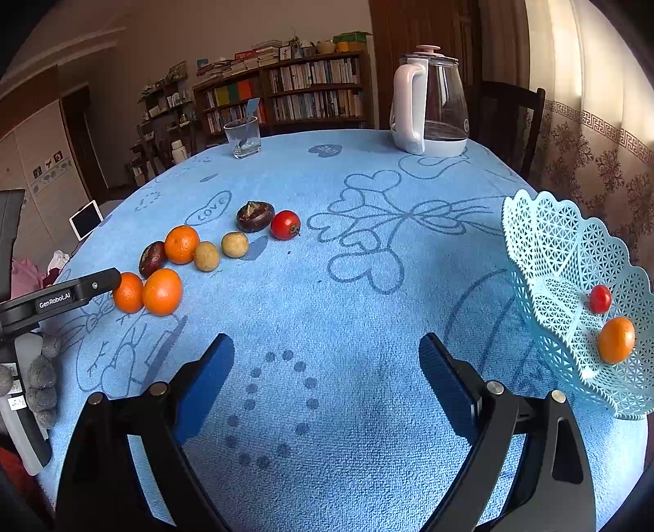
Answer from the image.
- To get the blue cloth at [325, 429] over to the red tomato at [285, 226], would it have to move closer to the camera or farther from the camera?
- farther
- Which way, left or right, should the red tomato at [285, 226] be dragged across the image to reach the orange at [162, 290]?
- left
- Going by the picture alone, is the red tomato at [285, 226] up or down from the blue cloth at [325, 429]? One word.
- up
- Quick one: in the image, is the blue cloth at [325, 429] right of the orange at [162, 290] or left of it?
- right
